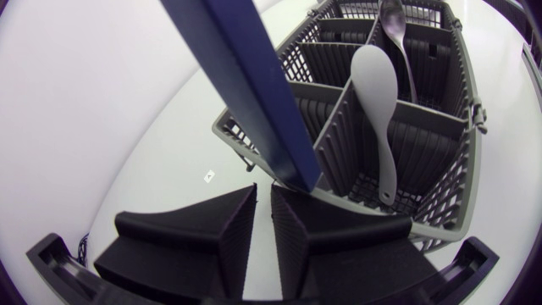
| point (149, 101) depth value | 510 mm |
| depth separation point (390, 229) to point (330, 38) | 136 mm |
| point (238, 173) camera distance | 254 mm |
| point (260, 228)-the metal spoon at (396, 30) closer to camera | the metal spoon at (396, 30) |
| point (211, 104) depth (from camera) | 394 mm |
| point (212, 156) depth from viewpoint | 298 mm |
